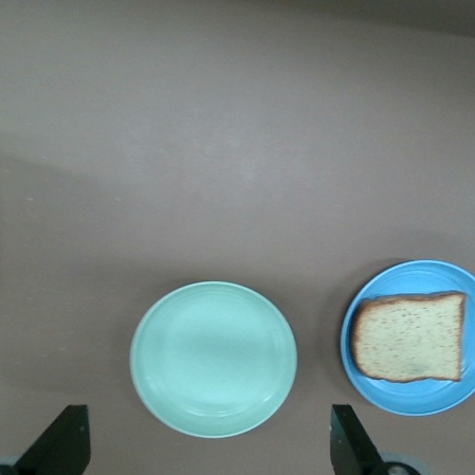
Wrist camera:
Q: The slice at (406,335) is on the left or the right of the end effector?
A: right
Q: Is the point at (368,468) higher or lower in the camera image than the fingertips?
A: Lower
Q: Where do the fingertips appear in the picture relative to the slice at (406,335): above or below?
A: Below
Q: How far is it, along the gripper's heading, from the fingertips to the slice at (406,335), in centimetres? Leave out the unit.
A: 34.0
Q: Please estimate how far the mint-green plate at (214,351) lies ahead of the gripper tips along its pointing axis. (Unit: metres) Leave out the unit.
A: 0.346
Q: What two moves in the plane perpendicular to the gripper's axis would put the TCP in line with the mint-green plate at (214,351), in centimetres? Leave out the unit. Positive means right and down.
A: (-1.9, 8.6)
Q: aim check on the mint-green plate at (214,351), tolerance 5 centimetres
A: No
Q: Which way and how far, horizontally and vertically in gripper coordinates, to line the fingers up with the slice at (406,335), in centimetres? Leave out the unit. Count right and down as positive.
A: (22.1, 6.4)
